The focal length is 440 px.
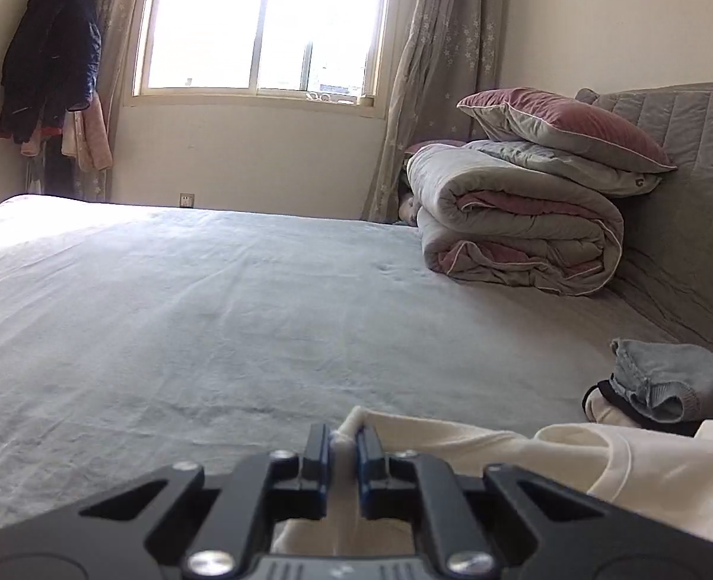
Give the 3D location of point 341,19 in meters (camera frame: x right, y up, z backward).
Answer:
(-0.074, 1.607, -2.284)

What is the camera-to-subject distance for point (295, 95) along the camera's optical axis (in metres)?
2.34

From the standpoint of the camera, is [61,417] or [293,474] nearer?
[293,474]

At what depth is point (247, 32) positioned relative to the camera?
222.4 centimetres

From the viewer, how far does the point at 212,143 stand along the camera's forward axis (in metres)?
2.30

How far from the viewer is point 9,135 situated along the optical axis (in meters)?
1.70

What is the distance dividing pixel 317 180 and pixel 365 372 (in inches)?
80.03

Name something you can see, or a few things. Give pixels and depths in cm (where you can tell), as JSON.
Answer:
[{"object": "wide grey bed", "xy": [169, 327], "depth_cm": 58.1}, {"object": "rolled duvet", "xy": [513, 226], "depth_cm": 97.1}, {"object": "bright window", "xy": [264, 0]}, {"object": "pillow", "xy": [554, 119], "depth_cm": 88.9}]

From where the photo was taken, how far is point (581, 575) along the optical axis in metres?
0.05

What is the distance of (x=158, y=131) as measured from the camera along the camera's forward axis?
2.23 m

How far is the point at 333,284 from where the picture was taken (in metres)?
0.84

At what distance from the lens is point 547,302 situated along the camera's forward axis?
91.2 centimetres

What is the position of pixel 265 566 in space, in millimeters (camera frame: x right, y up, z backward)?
(-14, -42, -57)

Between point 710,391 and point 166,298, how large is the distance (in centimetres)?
74.8

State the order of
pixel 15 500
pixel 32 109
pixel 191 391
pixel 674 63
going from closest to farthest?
1. pixel 15 500
2. pixel 191 391
3. pixel 674 63
4. pixel 32 109

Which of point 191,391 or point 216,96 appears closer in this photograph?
point 191,391

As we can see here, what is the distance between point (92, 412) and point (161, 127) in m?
2.29

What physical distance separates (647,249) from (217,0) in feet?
8.23
